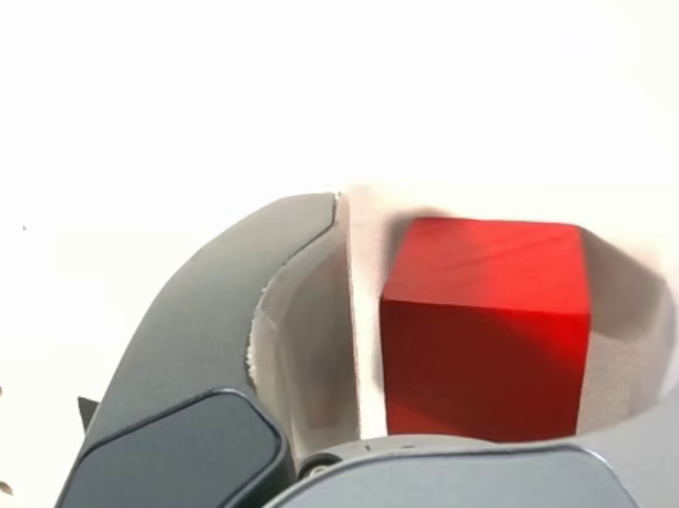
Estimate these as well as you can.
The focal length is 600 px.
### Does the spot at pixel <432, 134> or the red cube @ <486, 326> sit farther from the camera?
The spot at pixel <432, 134>

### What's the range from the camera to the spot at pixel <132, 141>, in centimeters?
Roughly 17.2 cm

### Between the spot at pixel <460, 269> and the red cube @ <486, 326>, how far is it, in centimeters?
Roughly 1.6 cm

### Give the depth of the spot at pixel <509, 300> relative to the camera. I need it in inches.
Roughly 4.6 in

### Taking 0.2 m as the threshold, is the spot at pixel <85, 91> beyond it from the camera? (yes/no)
No

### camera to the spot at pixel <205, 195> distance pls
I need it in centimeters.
Roughly 17.3 cm

